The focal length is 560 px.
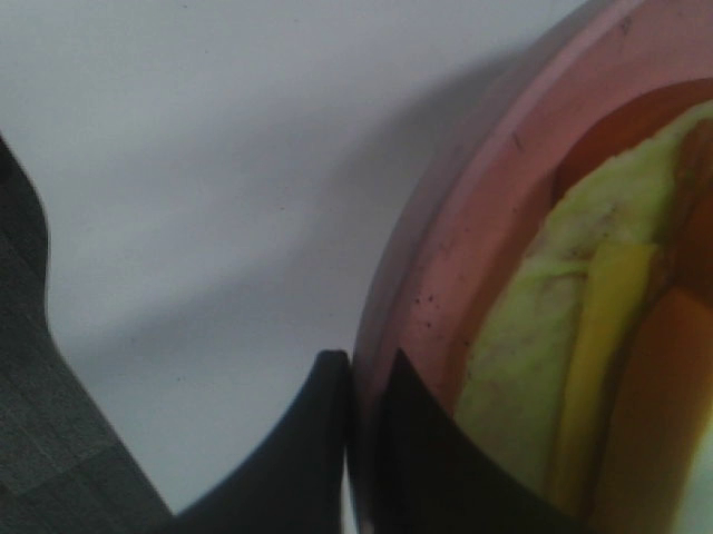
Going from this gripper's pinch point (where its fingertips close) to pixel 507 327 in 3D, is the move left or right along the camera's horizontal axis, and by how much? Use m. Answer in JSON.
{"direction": "right", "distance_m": 0.038}

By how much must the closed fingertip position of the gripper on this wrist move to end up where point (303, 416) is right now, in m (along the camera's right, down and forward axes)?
(-0.009, -0.004, -0.033)

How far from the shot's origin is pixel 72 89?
186mm

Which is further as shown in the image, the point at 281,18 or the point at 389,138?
the point at 389,138

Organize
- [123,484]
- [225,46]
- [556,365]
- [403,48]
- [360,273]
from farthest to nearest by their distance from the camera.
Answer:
[123,484] → [360,273] → [403,48] → [225,46] → [556,365]

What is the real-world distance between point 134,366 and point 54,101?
103 millimetres

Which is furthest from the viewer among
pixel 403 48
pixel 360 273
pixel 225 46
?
pixel 360 273

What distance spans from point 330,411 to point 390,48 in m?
0.167

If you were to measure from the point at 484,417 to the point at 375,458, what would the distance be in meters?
0.051

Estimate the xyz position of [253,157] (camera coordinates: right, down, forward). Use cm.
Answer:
(-3.9, -3.4, 21.3)

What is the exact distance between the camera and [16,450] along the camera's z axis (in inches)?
36.86

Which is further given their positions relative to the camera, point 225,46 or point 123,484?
point 123,484

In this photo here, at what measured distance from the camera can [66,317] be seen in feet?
0.680

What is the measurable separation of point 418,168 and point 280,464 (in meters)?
0.180

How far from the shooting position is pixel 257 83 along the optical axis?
0.205 meters

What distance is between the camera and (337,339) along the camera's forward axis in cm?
25.1

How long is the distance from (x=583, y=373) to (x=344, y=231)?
119mm

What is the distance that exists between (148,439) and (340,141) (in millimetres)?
147

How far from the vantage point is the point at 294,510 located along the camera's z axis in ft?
0.209

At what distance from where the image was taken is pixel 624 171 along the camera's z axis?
135mm

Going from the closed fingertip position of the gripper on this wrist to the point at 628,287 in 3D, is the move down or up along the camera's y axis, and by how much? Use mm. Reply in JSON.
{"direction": "up", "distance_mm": 21}

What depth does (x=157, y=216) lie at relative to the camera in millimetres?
208

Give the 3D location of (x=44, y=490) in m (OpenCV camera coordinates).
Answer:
(-0.540, 0.423, 0.971)

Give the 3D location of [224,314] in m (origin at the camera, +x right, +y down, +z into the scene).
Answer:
(-0.054, 0.028, 0.229)

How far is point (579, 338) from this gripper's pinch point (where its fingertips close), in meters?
0.061

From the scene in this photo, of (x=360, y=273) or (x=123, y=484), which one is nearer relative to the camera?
(x=360, y=273)

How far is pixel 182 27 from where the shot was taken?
191mm
